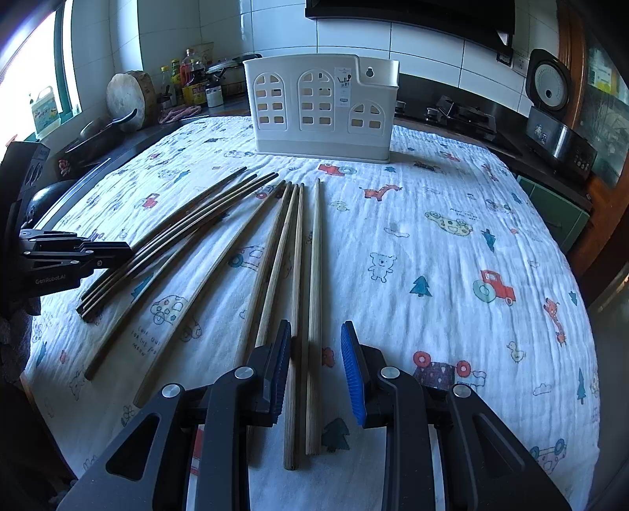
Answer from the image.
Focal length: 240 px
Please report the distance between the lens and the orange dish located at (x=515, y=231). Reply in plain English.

I can't spot any orange dish.

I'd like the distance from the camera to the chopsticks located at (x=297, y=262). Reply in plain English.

From the viewpoint of this photo, the chopsticks located at (x=297, y=262) is 16.9 cm away.

